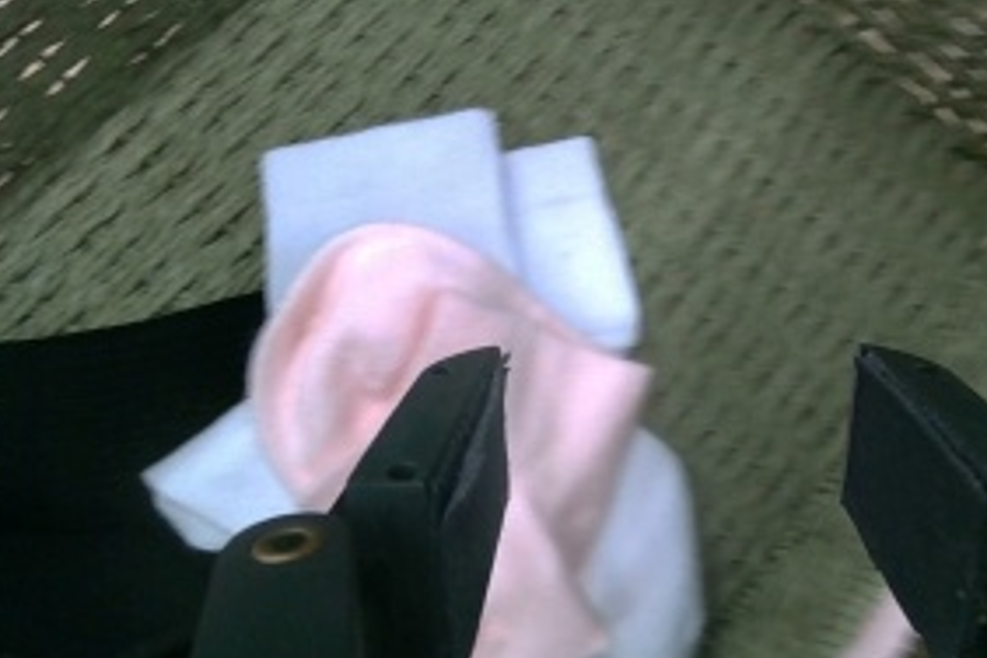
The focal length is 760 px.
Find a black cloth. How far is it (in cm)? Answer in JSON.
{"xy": [89, 418], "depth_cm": 20.2}
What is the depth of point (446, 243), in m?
0.186
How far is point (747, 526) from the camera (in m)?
0.229
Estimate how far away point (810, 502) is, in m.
0.232
